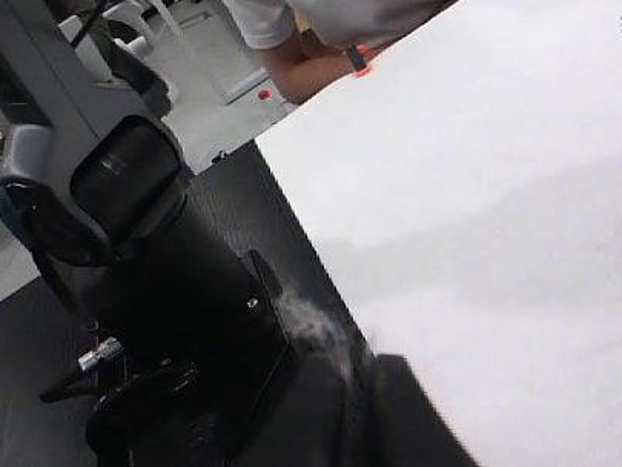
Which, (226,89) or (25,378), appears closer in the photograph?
(25,378)

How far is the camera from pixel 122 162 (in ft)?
1.450

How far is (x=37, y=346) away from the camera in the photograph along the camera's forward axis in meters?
0.695

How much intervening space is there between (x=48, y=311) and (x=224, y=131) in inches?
84.71

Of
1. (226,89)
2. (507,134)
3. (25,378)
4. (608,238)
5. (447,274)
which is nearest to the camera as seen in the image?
(608,238)

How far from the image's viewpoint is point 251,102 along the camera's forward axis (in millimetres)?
2923

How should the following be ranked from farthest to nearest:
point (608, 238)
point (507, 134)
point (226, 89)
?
point (226, 89) > point (507, 134) > point (608, 238)

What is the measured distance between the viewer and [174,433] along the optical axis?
0.482 metres

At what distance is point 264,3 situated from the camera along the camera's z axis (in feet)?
3.548

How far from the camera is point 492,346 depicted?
1.296 ft

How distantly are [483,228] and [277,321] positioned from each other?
14.9 cm

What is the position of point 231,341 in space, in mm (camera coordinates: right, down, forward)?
(-53, 73, 513)

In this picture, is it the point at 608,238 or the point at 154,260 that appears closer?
the point at 608,238

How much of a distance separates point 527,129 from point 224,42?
325.3 cm

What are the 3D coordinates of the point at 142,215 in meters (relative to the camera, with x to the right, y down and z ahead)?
(-0.102, -0.011, 0.461)

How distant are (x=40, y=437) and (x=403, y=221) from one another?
313mm

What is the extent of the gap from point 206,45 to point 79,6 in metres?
1.602

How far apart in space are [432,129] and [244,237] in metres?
0.181

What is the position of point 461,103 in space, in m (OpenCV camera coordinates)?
(0.121, -0.105, 0.595)

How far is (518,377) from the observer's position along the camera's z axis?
0.371 m

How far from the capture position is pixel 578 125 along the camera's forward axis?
49.0 cm

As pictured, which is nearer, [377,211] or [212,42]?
[377,211]

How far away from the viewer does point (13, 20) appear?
37.7cm
